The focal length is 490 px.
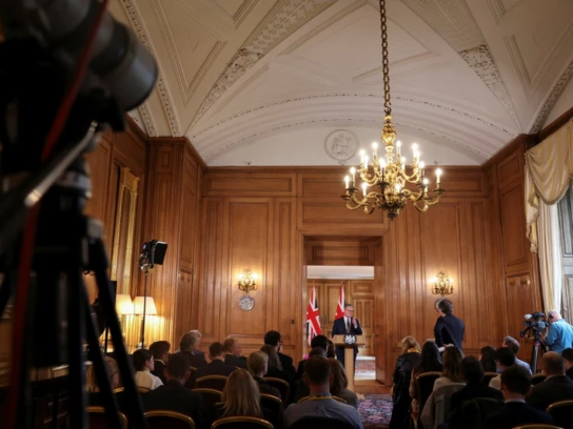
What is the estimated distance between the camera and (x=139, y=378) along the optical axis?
390 cm

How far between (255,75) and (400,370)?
195 inches

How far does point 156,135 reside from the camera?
27.7 ft

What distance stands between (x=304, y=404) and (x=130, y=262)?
5271 millimetres

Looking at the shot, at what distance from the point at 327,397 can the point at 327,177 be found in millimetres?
7167

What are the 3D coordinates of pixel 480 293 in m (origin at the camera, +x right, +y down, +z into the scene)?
(3.64, 1.49, 9.27)

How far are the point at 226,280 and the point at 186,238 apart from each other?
1250mm

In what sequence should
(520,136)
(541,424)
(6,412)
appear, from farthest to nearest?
(520,136) → (541,424) → (6,412)

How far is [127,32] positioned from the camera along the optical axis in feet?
2.89

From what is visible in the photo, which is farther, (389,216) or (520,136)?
(520,136)

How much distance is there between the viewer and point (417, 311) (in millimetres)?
9246

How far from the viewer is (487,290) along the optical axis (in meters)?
9.25

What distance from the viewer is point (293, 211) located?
9699 mm

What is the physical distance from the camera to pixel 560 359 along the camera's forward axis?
3520 mm

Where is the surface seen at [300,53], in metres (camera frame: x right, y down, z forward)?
(0.22, -2.48, 7.49)

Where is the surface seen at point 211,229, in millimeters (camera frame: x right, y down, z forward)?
(-1509, 306, 9693)

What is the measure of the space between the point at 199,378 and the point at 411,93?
617cm

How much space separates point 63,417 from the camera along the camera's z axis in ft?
16.3

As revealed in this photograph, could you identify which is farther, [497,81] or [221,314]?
[221,314]

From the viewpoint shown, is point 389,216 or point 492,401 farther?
point 389,216

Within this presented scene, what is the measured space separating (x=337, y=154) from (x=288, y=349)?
156 inches

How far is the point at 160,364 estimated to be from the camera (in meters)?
5.01

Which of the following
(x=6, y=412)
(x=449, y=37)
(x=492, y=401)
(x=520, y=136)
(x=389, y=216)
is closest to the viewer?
(x=6, y=412)
